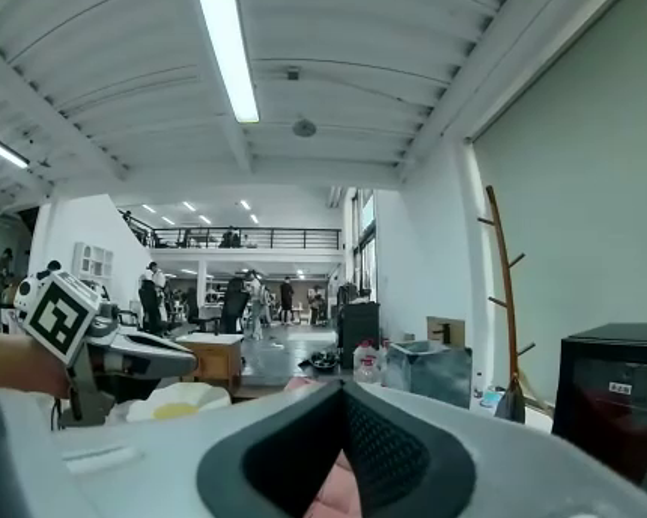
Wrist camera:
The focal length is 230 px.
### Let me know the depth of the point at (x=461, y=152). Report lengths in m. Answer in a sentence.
The point at (x=461, y=152) sits 1.714 m from the camera.

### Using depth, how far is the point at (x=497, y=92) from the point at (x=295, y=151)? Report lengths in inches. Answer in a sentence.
The direct distance between the point at (x=497, y=92) and the point at (x=295, y=151) works out to 82.6 in.

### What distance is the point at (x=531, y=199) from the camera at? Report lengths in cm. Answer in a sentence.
The point at (x=531, y=199) is at a depth of 111.5 cm.

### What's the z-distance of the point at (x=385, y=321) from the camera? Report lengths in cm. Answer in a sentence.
The point at (x=385, y=321) appears at a camera distance of 326.3 cm.

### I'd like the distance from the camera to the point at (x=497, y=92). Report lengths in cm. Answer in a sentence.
From where the picture was taken, the point at (x=497, y=92) is about 116.9 cm away.

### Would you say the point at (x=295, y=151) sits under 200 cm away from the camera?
no

